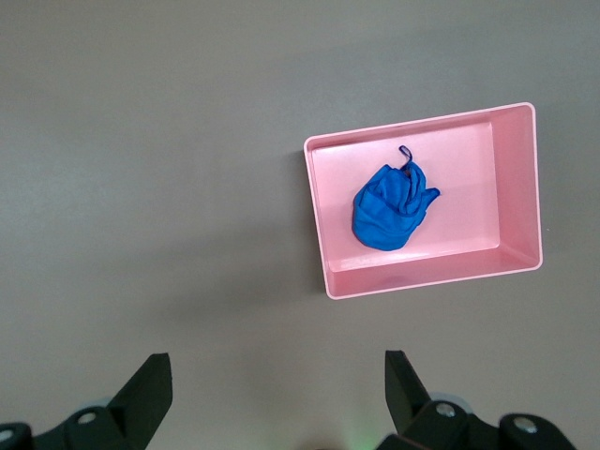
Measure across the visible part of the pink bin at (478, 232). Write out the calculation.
Real size ≈ 33.6 cm
Edge pixels: (316, 219), (537, 184)
Size in pixels = √((537 − 316)² + (219 − 184)²) = 224 px
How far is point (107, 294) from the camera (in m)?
0.658
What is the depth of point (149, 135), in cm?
60.8
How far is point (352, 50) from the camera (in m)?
0.579
